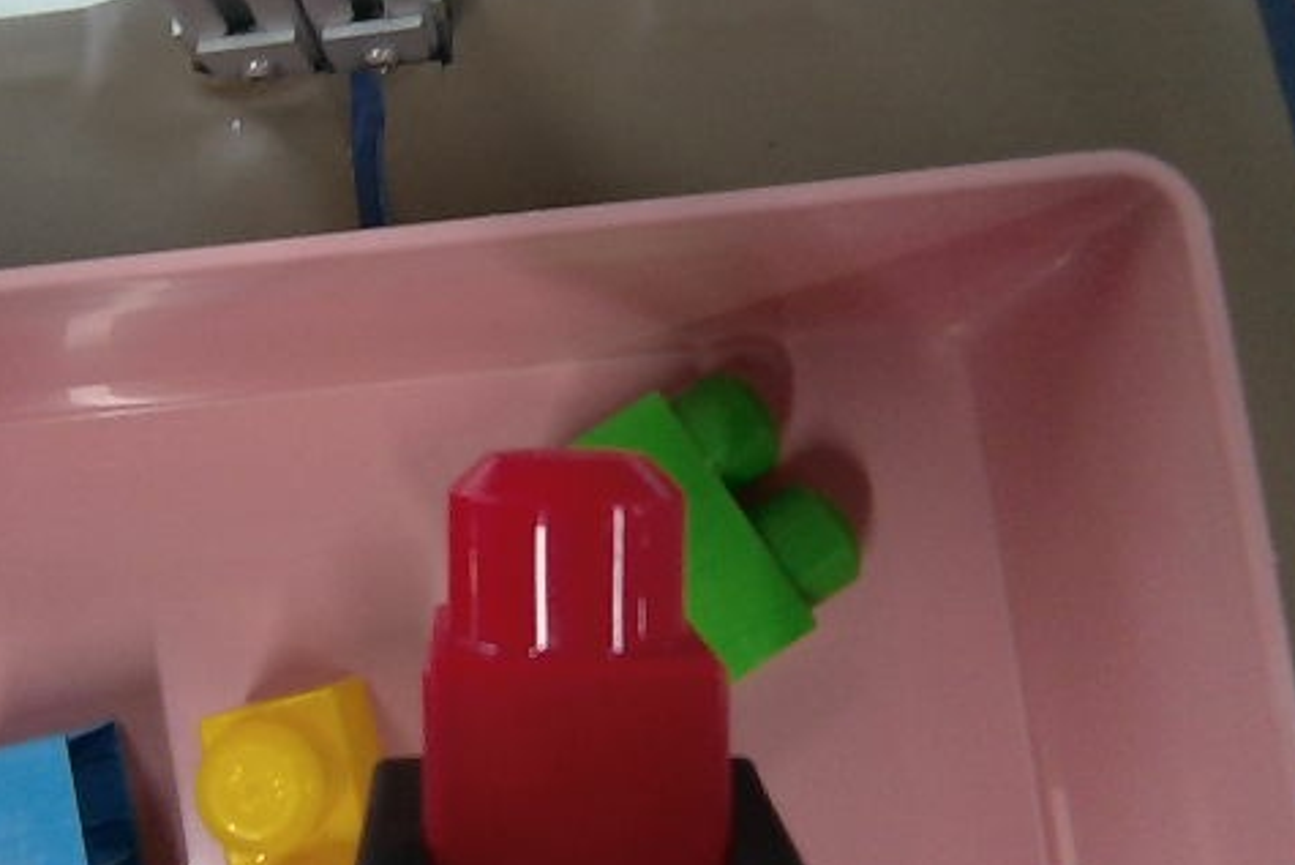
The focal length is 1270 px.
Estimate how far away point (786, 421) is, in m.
0.317
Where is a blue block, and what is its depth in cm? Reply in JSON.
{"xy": [17, 836], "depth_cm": 28.0}
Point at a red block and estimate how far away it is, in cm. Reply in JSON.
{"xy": [576, 768], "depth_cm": 13.2}
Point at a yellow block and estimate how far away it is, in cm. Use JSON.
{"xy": [284, 776], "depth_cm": 25.9}
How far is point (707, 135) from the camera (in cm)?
33.3
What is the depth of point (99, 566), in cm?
32.2
